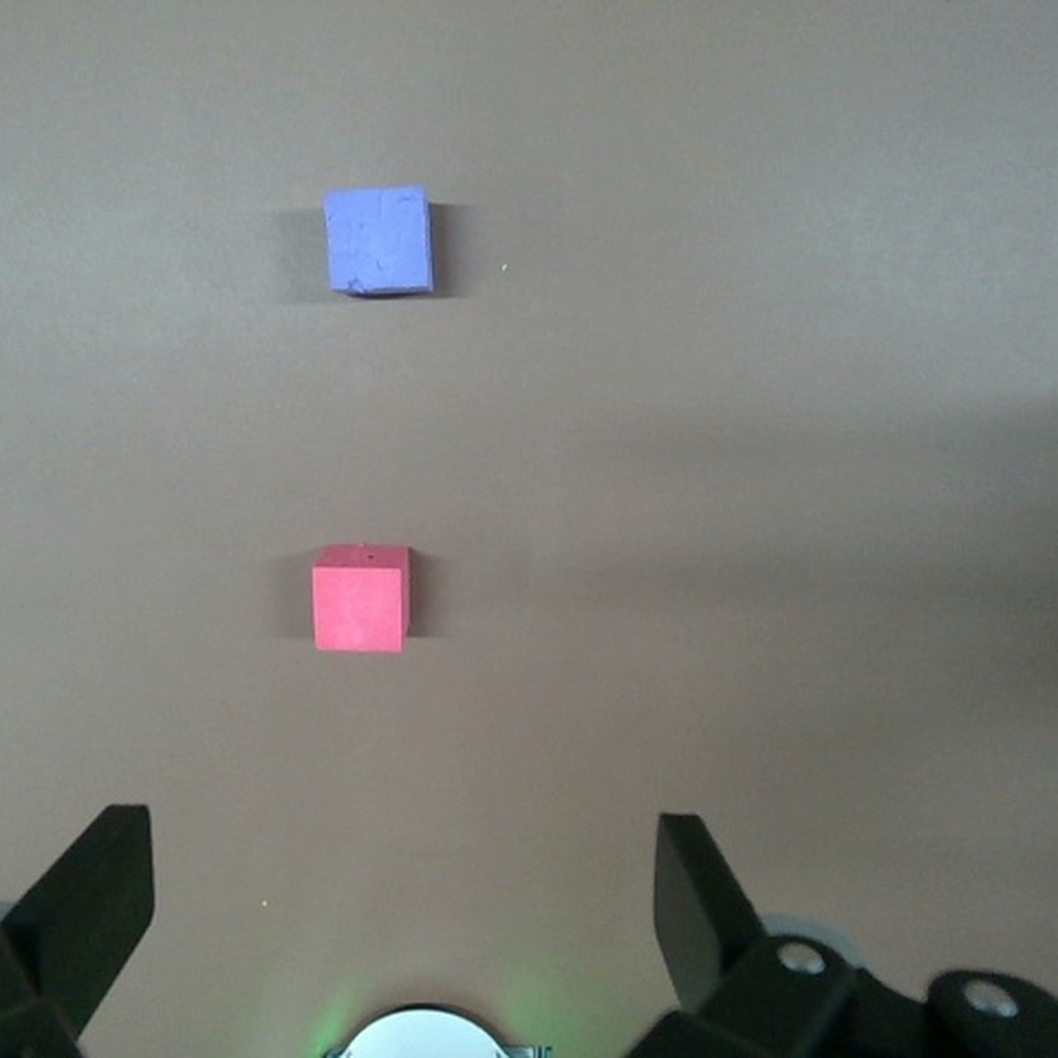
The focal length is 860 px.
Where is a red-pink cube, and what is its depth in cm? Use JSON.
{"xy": [360, 578], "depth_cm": 57.2}
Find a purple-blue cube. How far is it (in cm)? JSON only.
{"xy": [380, 225], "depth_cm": 51.8}
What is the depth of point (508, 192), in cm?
56.9
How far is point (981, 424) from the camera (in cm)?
59.8
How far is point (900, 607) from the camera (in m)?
0.63
